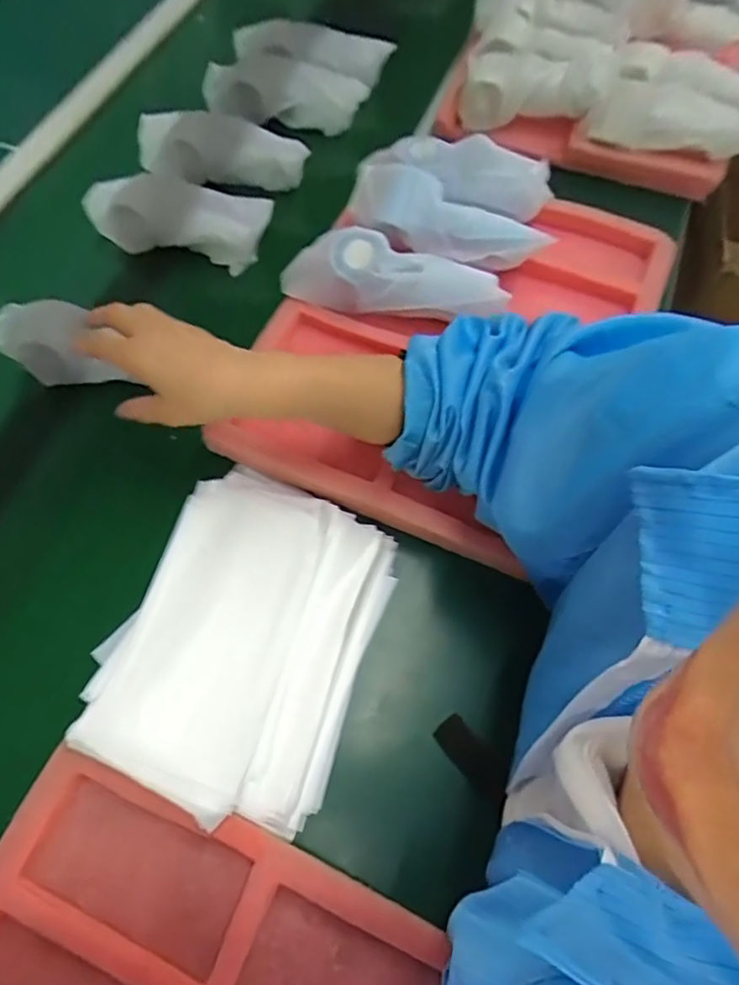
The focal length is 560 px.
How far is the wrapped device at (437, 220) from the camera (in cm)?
56.5
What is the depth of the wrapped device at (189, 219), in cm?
60.9
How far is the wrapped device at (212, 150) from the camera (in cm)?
66.2
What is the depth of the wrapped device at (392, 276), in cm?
54.3
